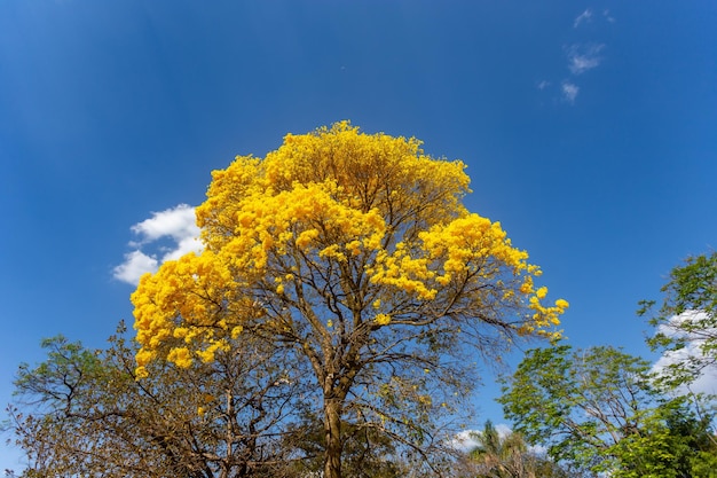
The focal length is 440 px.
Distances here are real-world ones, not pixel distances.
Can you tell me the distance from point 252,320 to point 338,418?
254 centimetres

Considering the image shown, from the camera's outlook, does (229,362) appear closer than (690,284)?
Yes

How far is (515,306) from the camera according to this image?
27.1 feet

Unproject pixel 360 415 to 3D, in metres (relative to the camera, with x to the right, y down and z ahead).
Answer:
(0.03, 3.23, 8.06)

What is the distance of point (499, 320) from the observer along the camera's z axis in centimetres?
854

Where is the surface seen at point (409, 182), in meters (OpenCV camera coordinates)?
(1.22, -1.34, 10.52)

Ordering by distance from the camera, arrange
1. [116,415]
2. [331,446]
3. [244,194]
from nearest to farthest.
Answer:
[116,415] < [331,446] < [244,194]

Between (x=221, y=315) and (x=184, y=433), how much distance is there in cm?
250

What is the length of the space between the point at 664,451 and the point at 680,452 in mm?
682

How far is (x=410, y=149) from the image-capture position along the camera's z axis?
33.9 ft

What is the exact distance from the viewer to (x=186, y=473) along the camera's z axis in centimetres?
683

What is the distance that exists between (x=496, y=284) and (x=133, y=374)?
21.4 feet

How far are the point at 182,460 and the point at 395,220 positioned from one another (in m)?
6.81

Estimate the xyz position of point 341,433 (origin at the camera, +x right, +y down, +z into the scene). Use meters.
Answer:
(-0.36, 4.17, 9.44)

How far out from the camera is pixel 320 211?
8047 millimetres

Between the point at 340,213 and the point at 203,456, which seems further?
the point at 340,213

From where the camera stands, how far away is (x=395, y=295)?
336 inches

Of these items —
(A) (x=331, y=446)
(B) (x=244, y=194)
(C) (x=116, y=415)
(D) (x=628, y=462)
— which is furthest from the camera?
(D) (x=628, y=462)

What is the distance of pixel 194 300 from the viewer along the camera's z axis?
328 inches

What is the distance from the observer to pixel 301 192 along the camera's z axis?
26.3ft

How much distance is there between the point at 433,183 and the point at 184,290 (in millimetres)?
5993

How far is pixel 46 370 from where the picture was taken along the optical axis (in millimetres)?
10945
